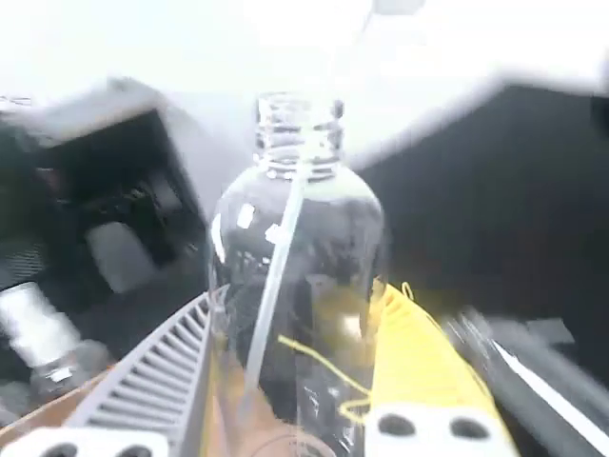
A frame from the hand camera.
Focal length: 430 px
Where along the depth axis is the surface at [315, 305], counting from the camera?
around 0.094 m
how far apart the surface at [594, 238] and the surface at [561, 144]
around 0.222 m
ok so the surface at [561, 144] and the surface at [219, 363], which one is further away from the camera in this shot
the surface at [561, 144]
checking depth order, the surface at [594, 238] or the surface at [392, 91] nearer the camera?
the surface at [594, 238]
